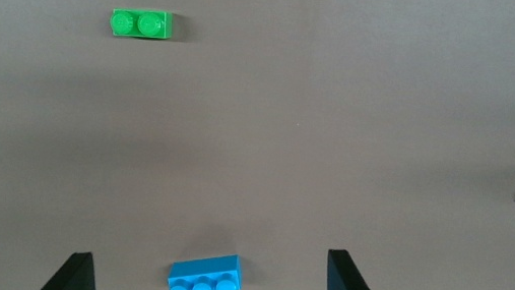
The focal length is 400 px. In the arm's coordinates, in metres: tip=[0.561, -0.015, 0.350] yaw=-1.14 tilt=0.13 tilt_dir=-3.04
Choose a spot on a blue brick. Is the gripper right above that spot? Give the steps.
Blue brick: at (204, 279)
Going straight down, the gripper lands at: (241, 100)
Error right in the picture ≈ -0.051 m
Error up in the picture ≈ -0.231 m
Picture right, in the arm's axes = (cos(yaw), sin(yaw)) = (cos(-1.14), sin(-1.14)) = (0.418, -0.909)
Picture up, in the arm's axes = (-sin(yaw), cos(yaw)) = (0.909, 0.418)
Move = error right * picture right + error up * picture up = -0.051 * (0.418, -0.909) + (-0.231) * (0.909, 0.418) = (-0.231, -0.050) m
New position = tip + move = (0.561, -0.015) + (-0.231, -0.050) = (0.330, -0.065) m
Length of the move = sqrt((-0.231)^2 + (-0.050)^2) = 0.236 m
Lined up (within 0.02 m)? 0.236 >= 0.02, so no
